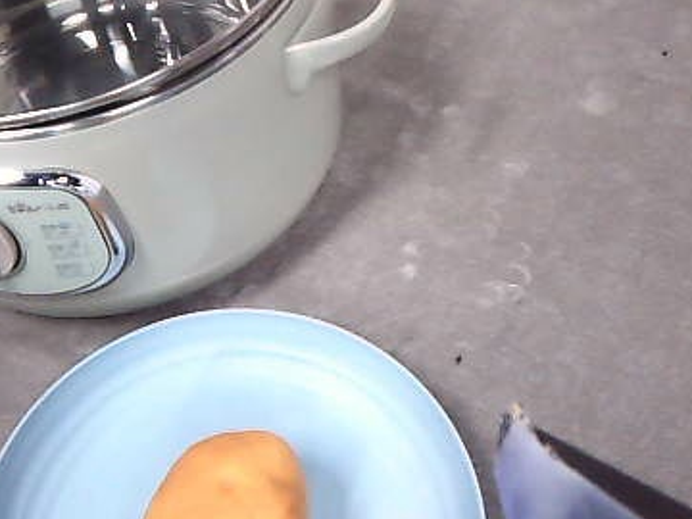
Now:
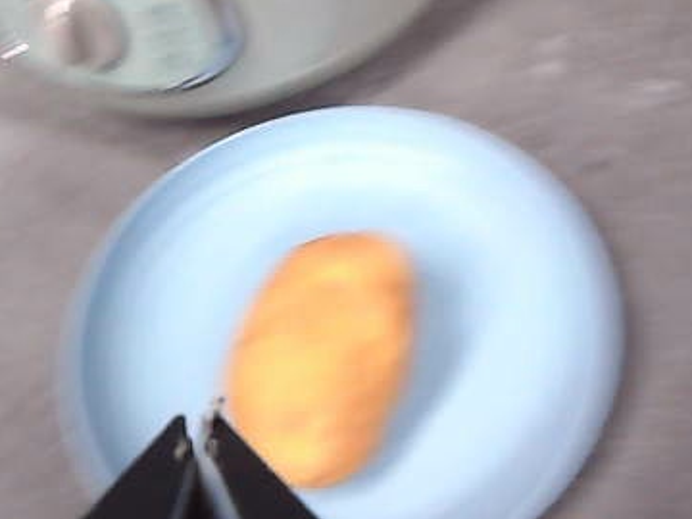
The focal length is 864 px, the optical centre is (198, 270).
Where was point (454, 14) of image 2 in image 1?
[322, 221]
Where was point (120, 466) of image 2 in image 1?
out of view
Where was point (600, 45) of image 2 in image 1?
[448, 249]
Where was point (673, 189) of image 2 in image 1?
[521, 379]
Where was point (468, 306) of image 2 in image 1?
[351, 495]
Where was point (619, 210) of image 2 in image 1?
[477, 399]
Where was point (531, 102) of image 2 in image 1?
[394, 301]
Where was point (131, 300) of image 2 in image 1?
[31, 502]
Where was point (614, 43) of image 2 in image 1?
[459, 248]
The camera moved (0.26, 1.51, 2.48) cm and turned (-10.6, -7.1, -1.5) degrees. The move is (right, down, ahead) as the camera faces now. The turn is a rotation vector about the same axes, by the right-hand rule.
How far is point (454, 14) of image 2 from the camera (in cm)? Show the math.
Match in image 1: (322, 221)
Lens distortion: small
Corrected for the turn = (322, 221) rotated by (10.6, 7.1, 1.5) degrees = (443, 58)
Disparity in y = 58 - 14 = 44 px
Pixels from centre = 58 - 270 = -212 px
Depth = (focal length × move down - pixels from centre × move ahead) / disparity = (864 × 1.51 - (-212) × 2.48) / 44 = (1304.64 - (-525.76)) / 44 = 1830.4 / 44 = 41.6 cm
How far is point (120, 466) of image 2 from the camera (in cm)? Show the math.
Match in image 1: out of view, so can't triangulate
Depth ≈ 32.9 cm
